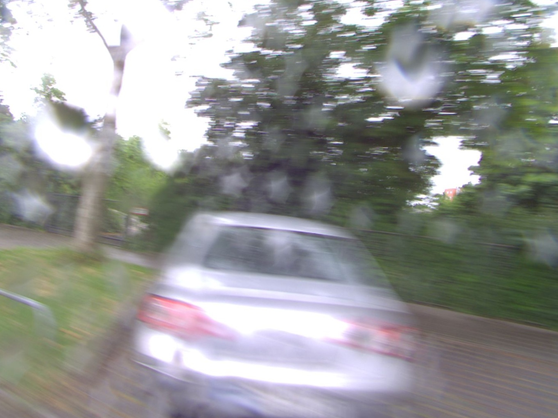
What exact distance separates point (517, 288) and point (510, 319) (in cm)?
55

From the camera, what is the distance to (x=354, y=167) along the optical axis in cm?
888

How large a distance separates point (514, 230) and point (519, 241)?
42cm

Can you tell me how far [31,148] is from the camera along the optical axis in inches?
569

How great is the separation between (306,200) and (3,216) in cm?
1282

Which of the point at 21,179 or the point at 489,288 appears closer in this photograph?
the point at 489,288

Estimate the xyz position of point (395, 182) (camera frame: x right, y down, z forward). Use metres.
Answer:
(2.33, -0.51, 8.40)

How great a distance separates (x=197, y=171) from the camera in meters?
11.0

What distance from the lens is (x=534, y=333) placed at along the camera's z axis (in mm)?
6655

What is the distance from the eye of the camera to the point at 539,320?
7107mm

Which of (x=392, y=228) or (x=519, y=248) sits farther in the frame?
(x=392, y=228)

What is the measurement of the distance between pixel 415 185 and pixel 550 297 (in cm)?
338

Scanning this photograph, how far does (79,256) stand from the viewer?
23.1 ft

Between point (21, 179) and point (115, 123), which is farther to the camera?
point (21, 179)

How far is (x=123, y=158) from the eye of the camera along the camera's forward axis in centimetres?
1791

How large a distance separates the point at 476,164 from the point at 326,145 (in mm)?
14742

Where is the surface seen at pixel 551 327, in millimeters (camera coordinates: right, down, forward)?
(4547, 1931, 7028)

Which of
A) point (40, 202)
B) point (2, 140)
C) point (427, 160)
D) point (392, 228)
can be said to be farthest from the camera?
point (2, 140)

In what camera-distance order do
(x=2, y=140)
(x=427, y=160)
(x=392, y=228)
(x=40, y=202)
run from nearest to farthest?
1. (x=392, y=228)
2. (x=427, y=160)
3. (x=40, y=202)
4. (x=2, y=140)

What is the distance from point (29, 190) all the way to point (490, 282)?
578 inches

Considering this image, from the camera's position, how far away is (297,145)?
9.40m

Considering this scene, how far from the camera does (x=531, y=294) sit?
7.15 meters

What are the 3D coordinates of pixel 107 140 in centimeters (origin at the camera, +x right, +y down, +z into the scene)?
(-310, -119, 718)
